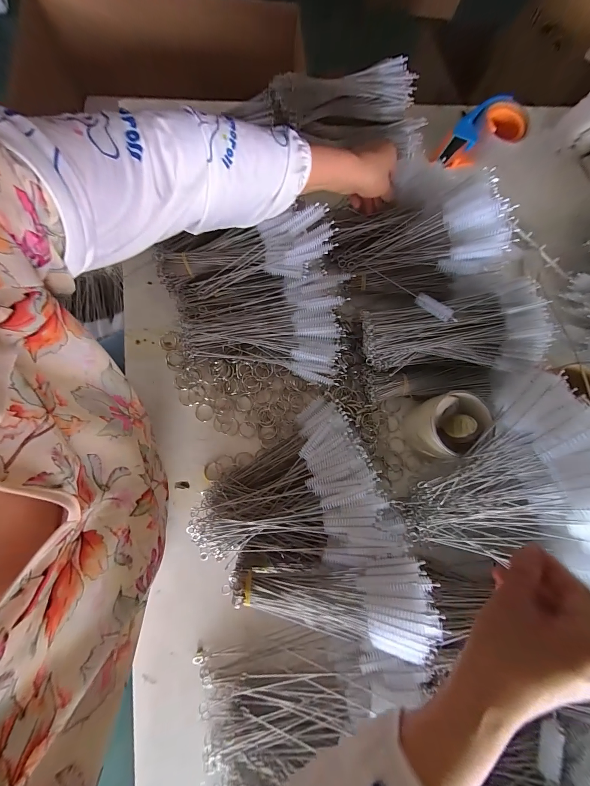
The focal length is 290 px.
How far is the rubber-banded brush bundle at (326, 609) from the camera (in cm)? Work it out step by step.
Edges: (233, 571), (442, 640)
Physical size ≈ 22.8 cm
Apparent size = √((442 - 233)² + (640 - 571)²) = 220 px
Distance = focal length × physical size / apparent size = 290 × 22.8 / 220 = 30.1 cm
